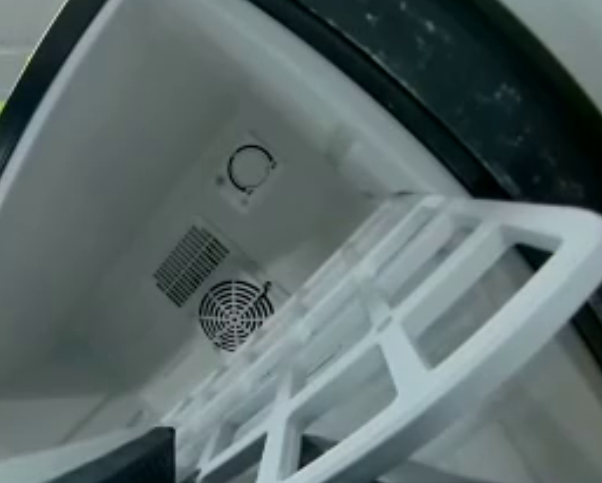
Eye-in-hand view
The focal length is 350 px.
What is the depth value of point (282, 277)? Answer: about 14.1 in
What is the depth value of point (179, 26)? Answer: about 6.2 in
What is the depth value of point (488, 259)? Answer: about 4.1 in
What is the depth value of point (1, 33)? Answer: about 81.1 in
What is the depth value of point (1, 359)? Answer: about 9.5 in
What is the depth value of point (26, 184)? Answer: about 6.0 in
